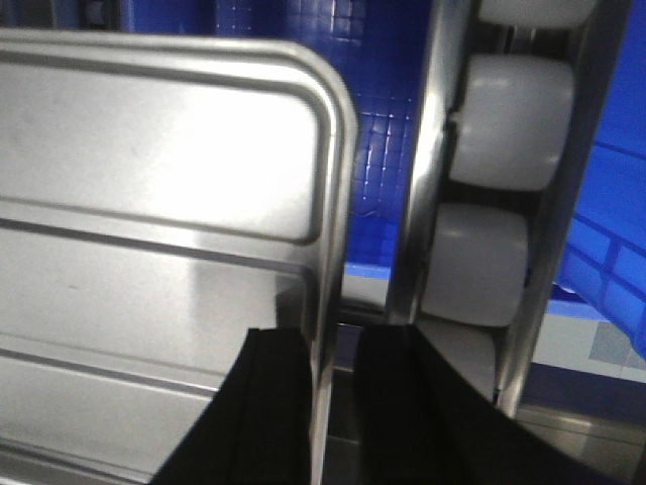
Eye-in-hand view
The spot at 188,146 is at a depth of 11.5 cm.
Looking through the camera, the spot at 83,376 is about 15.0 cm away.
The camera is separated from the spot at 400,470 by 7.0 cm.
Between the spot at 277,445 and the spot at 469,195, the more distant from the lens is the spot at 469,195.
The range from the camera to the spot at 497,36 is 11.5 cm.
The actual distance between the spot at 83,376 and the spot at 400,470 is close to 11.5 cm.
